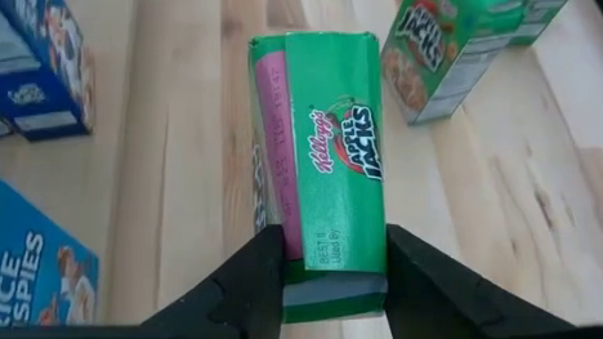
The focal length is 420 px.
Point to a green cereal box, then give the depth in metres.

(318, 156), 0.10m

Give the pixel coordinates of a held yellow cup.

no held yellow cup in view

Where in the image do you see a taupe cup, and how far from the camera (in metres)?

not found

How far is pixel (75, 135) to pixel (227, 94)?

roughly 0.13m

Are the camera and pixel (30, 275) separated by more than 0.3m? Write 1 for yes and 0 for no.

0

